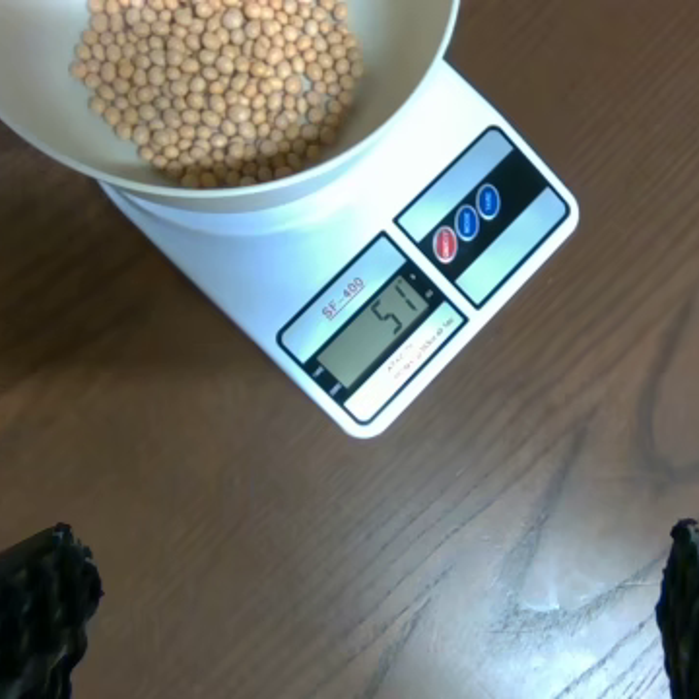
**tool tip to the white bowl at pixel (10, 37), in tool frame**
You'd move 0.130 metres left, 0.074 metres up and 0.173 metres forward.

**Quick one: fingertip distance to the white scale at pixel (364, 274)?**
approx 0.191 metres

